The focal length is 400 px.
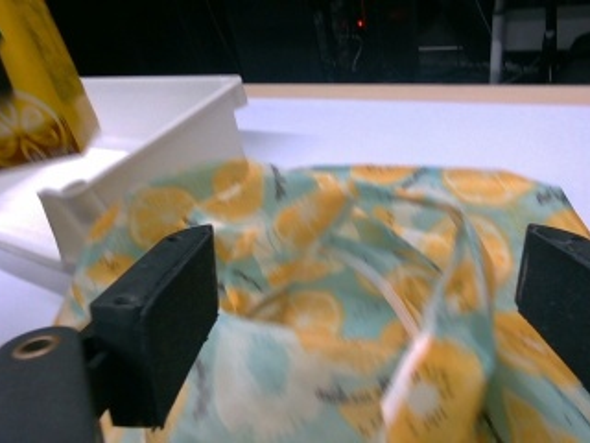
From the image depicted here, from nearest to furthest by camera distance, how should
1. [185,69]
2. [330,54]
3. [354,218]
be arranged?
[354,218]
[185,69]
[330,54]

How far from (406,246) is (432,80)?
6.180ft

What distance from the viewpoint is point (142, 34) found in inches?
56.59

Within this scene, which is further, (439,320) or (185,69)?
(185,69)

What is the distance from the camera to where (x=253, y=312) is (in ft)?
0.701

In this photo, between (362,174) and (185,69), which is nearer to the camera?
(362,174)

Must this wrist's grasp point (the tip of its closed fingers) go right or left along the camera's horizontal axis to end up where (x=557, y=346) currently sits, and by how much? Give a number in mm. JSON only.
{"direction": "right", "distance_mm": 35}

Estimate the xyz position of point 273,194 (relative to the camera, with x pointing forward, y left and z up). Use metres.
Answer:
(0.221, 0.011, 0.015)

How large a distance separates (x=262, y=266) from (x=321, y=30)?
1.617 meters

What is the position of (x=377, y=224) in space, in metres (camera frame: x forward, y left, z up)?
(0.188, -0.039, -0.001)

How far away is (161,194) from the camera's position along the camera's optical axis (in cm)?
24.6

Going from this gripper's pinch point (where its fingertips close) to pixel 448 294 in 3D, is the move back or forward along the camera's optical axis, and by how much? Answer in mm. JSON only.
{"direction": "forward", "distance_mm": 29}

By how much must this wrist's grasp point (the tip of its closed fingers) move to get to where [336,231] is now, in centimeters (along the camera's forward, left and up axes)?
(7.2, 0.0, 0.2)

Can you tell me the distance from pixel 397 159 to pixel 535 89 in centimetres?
20.2

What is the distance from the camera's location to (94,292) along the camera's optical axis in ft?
0.779

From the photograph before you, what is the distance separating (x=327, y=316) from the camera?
197 millimetres

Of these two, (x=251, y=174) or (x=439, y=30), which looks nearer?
(x=251, y=174)

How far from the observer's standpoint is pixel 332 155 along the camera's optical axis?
0.386 meters

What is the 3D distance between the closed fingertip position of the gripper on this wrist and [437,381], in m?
0.054

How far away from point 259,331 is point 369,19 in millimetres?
1933

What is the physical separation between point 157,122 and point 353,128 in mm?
224

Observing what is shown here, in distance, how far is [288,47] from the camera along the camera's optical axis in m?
1.535

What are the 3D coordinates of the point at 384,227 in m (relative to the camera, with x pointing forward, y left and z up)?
(0.186, -0.042, -0.003)

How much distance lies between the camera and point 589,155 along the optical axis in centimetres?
29.4

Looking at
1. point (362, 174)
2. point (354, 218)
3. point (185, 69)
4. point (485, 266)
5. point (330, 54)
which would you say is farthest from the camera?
point (330, 54)

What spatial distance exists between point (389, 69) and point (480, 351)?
1.874m

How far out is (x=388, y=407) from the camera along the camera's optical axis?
0.448 ft
